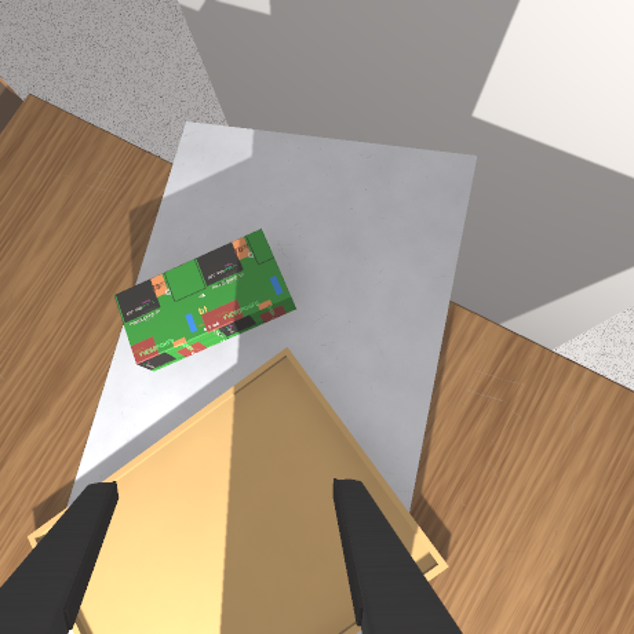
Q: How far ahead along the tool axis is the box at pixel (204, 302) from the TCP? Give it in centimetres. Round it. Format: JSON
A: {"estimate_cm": 29}
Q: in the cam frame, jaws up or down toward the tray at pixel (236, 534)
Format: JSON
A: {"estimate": "down"}
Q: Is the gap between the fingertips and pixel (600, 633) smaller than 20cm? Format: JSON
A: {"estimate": false}
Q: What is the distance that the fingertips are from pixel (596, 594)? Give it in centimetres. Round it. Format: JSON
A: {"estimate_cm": 36}
